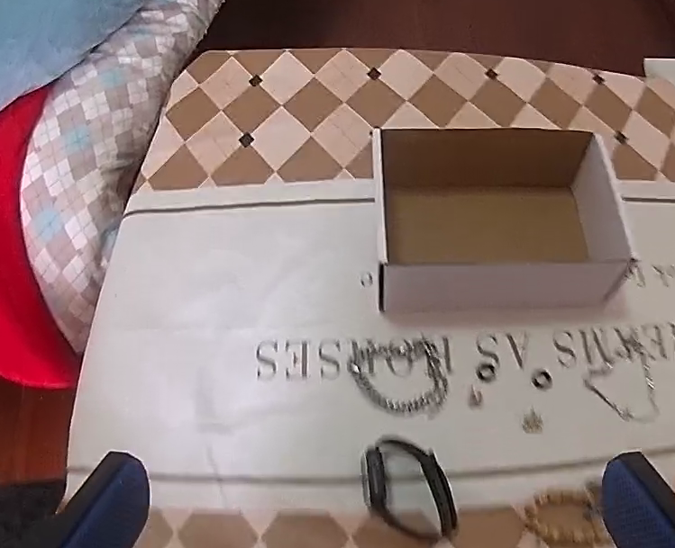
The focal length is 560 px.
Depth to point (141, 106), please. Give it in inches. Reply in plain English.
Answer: The estimated depth of point (141, 106) from the camera is 22.4 in.
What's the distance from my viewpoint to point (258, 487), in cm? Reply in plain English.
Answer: Point (258, 487) is at a depth of 36.0 cm.
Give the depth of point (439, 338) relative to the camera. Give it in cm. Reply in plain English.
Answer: Point (439, 338) sits 40.6 cm from the camera.
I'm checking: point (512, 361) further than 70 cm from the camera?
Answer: no
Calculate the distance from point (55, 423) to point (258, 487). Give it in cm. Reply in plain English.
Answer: Point (258, 487) lies at a distance from point (55, 423) of about 66.4 cm.
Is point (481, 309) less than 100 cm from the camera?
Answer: yes
